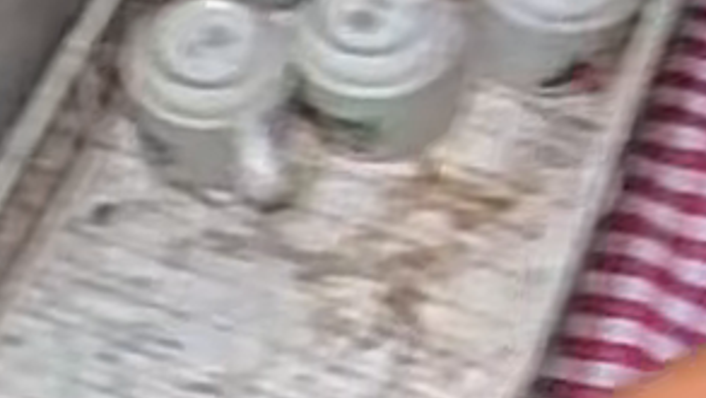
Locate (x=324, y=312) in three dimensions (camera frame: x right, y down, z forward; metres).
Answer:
(-0.014, 0.053, 0.852)

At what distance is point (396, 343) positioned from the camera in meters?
0.841

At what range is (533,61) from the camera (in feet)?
2.982

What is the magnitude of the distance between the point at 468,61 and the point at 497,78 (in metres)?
0.035

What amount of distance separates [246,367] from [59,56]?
0.550 ft

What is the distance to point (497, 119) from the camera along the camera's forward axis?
0.920 metres

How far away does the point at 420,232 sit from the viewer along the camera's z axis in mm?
881

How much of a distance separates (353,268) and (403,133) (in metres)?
0.074

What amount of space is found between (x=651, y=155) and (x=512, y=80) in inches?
3.12

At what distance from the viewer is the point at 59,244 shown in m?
0.875

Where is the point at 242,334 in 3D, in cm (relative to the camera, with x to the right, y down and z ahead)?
(-5.2, 6.3, 84.8)

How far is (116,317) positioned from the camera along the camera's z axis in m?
0.856

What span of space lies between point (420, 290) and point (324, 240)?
55 mm

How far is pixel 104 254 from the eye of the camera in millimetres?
876

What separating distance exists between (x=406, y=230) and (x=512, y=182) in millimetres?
58

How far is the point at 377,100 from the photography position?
2.845 ft

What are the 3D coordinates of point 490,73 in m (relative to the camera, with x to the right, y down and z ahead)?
(0.068, -0.062, 0.913)

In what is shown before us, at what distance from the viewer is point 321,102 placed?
2.883 ft
